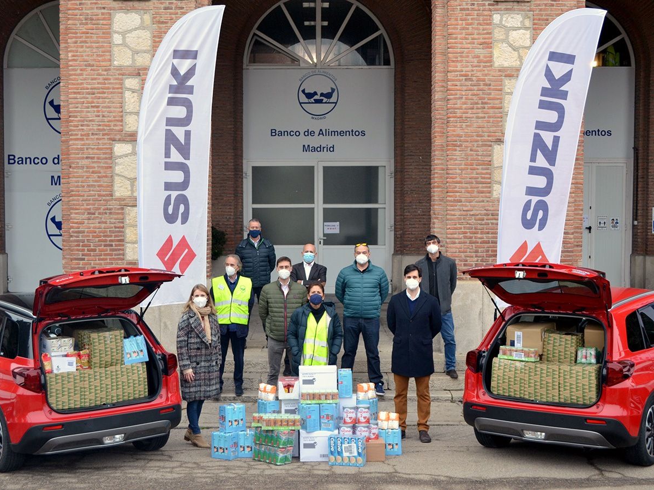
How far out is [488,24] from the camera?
40.7 ft

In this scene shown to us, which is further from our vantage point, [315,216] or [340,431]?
[315,216]

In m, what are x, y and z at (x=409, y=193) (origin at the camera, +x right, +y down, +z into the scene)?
(1.78, -1.11, 17.98)

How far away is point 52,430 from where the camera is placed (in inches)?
289

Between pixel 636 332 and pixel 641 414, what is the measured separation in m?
0.82

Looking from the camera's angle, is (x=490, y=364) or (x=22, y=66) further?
(x=22, y=66)

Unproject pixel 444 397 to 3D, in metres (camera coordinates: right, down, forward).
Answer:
(1.55, 2.02, 10.99)

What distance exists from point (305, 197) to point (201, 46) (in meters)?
7.78

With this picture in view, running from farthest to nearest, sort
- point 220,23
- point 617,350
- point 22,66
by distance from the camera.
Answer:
point 22,66 → point 220,23 → point 617,350

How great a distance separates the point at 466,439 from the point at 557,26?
5440 millimetres

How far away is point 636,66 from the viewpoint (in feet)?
59.8

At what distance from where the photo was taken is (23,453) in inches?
291

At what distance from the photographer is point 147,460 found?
321 inches

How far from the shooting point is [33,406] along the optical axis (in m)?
7.34

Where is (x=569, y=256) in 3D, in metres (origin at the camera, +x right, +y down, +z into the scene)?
(3.66, 0.17, 12.54)

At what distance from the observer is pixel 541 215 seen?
35.5ft

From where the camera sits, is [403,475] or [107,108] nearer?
[403,475]

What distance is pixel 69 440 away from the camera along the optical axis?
7.40 metres

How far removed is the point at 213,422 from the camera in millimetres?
9807

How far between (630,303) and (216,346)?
419cm

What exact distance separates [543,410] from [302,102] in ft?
38.9

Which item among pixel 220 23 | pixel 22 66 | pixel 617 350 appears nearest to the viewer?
pixel 617 350

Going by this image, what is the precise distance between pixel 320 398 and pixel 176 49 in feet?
17.0
